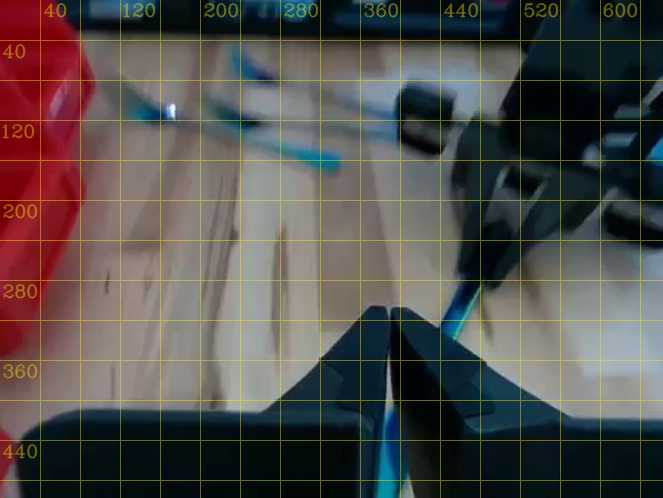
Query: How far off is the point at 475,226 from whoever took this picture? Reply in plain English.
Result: It's about 26.3 cm away.
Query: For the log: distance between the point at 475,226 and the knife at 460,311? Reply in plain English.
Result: Looks like 5.4 cm.
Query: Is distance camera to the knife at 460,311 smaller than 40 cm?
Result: Yes
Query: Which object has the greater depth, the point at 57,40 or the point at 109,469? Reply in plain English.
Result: The point at 57,40.
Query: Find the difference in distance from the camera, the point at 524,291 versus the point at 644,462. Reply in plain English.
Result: Something like 22.3 cm.
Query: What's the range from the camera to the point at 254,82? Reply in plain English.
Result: About 41.4 cm from the camera.
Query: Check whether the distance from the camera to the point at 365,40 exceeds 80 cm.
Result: No
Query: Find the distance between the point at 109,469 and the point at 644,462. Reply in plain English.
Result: Roughly 4.3 cm.
